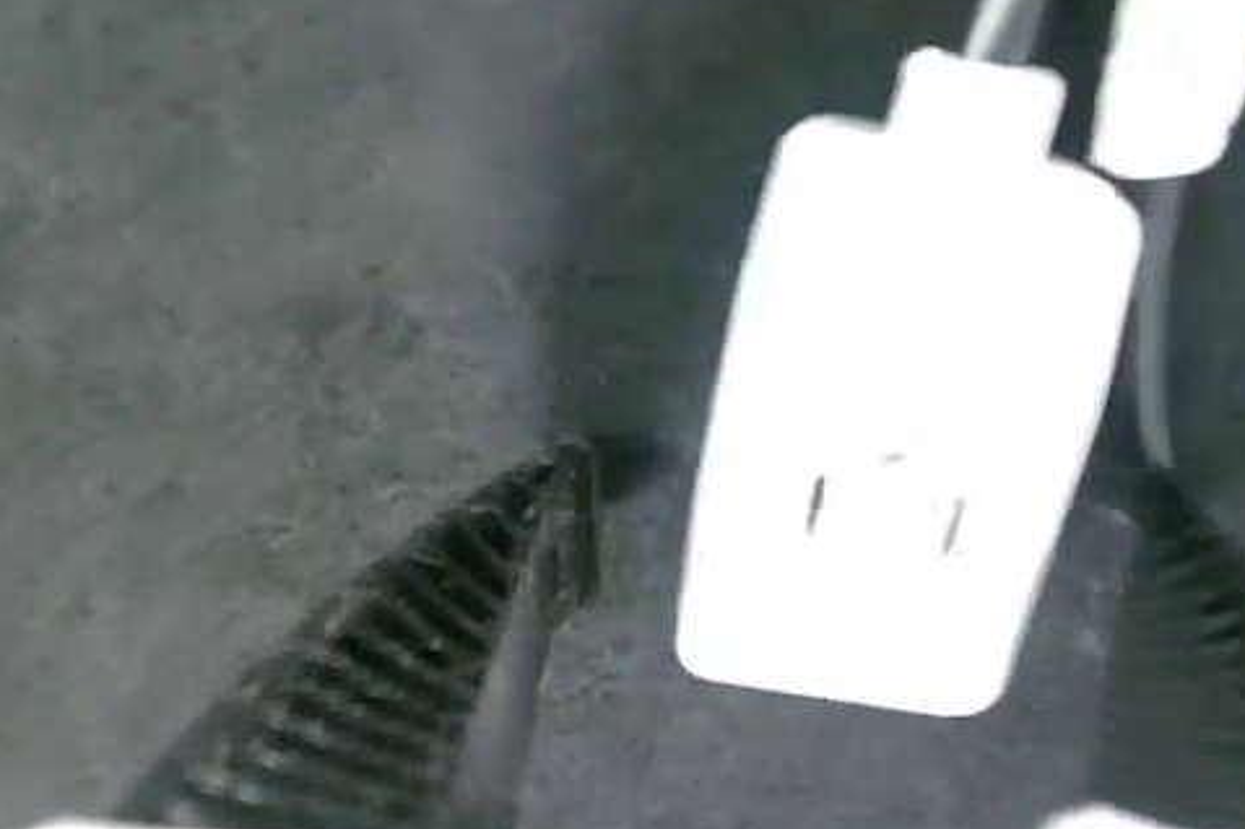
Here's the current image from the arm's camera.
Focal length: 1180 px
How far is the white plug from me, looking through this camera? Tell me briefly.
=> From the lens, the white plug is about 3.7 inches away.
Could you tell me whether the white plug would fit into a gap 2 inches wide?
=> yes
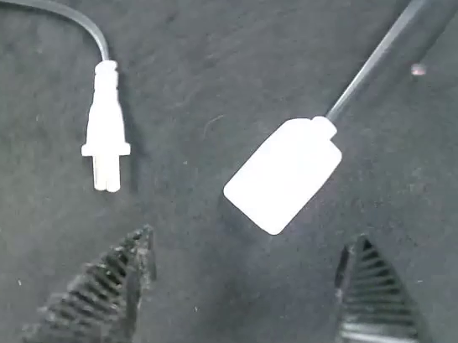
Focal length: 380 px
How far is the white two-prong plug from me, looking through this camera? Tell me briefly.
=> From the lens, the white two-prong plug is about 6.7 inches away.
Could you tell me whether the flat white outlet socket would fit into a gap 0.6 inches wide?
=> no
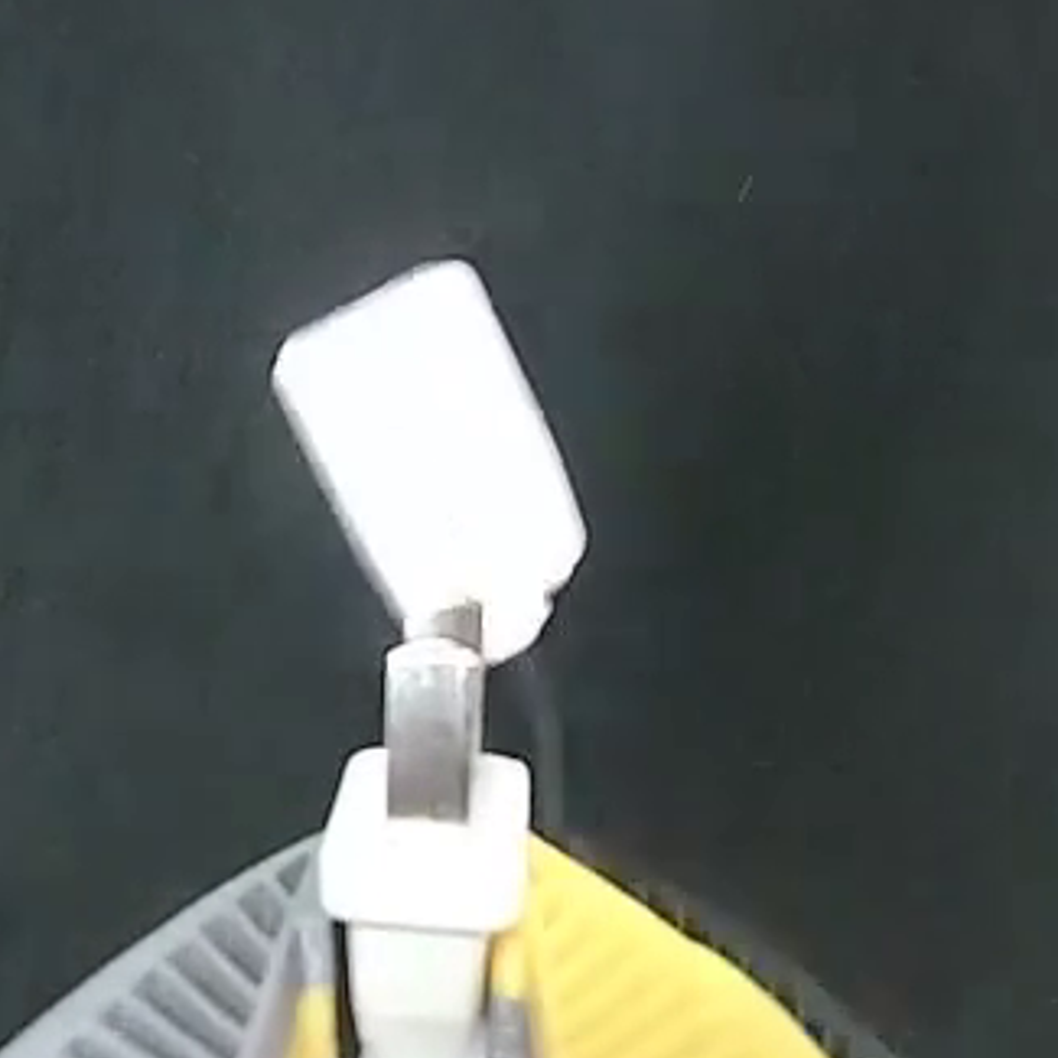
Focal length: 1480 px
How far is the white socket block from me, looking through this camera? Tell me briefly.
=> From the lens, the white socket block is about 9.0 inches away.
Could you tell me whether the white socket block would fit into a gap 2.2 inches wide?
=> yes
